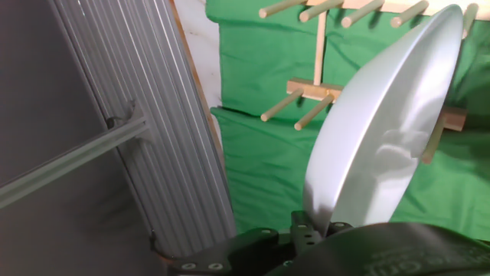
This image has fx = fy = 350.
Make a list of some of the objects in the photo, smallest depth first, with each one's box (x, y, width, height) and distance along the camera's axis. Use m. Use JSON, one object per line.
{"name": "aluminum profile beam", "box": [0, 113, 149, 96], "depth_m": 0.531}
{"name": "green cloth", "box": [206, 0, 284, 240], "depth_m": 0.572}
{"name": "aluminum profile beam", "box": [50, 0, 186, 258], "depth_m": 0.657}

